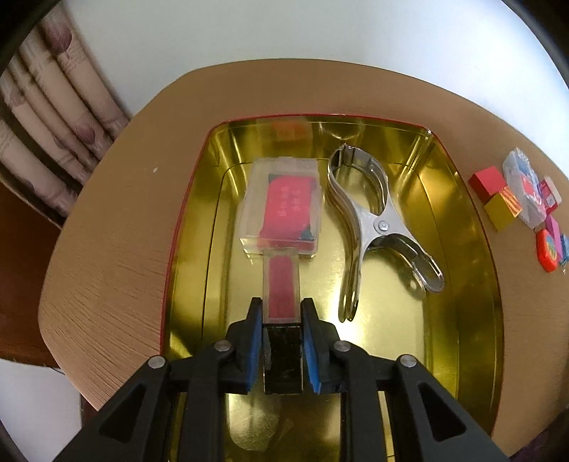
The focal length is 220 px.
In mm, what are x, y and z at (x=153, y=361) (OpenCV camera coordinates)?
(-48, 44, 62)

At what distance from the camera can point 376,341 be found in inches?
4.41

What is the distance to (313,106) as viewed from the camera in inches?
8.04

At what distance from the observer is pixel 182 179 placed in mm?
179

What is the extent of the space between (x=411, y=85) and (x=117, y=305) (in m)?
0.452

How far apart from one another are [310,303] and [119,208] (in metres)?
0.206

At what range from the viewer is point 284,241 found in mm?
119

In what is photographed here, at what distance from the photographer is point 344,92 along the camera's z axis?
0.703 ft

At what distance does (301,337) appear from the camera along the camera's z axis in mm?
98

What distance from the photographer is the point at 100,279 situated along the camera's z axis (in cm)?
14.9

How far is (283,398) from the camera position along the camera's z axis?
0.105 meters

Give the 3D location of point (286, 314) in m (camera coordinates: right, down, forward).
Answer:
(0.002, 0.035, 0.103)

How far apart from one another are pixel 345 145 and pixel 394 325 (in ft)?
0.410

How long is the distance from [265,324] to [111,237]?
17.7 cm

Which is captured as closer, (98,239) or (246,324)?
(246,324)

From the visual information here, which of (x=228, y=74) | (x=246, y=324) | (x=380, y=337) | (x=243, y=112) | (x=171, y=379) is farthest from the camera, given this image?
(x=228, y=74)

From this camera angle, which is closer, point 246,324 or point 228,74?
point 246,324

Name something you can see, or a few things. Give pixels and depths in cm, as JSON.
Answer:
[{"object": "red card", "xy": [285, 206], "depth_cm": 12.8}, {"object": "steel spring clamp", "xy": [377, 227], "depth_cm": 11.8}, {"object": "gold tin", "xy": [462, 284], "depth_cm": 10.6}]
